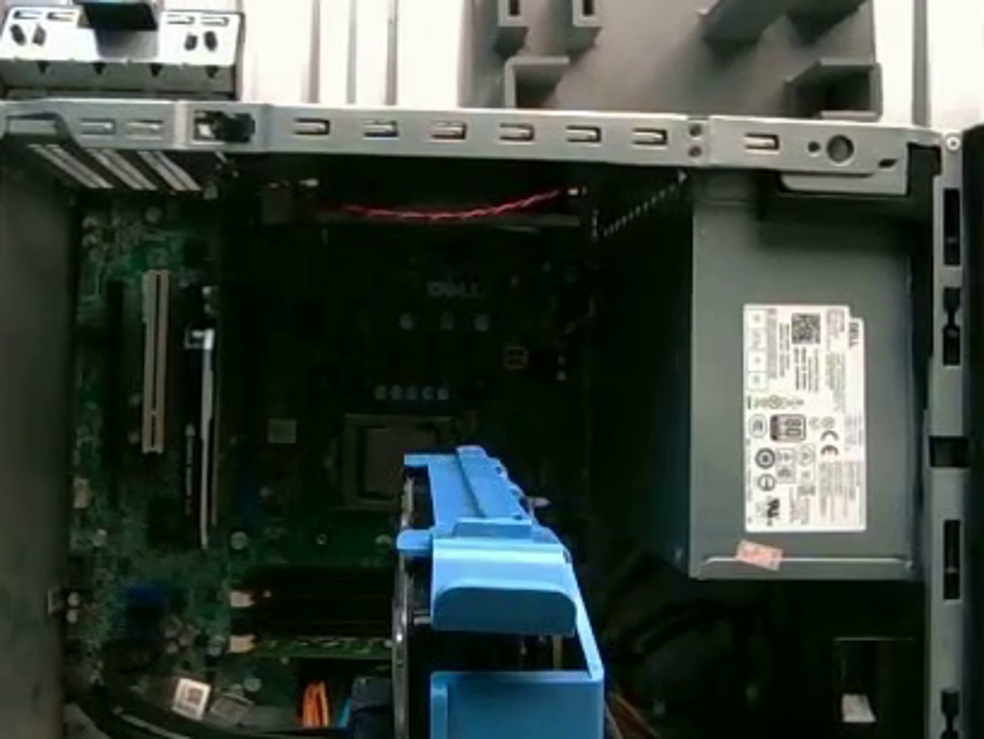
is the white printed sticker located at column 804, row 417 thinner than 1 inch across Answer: no
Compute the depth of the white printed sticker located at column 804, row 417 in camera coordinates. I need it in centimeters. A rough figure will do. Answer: 32 centimeters
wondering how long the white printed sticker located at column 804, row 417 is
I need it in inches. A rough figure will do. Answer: 3 inches
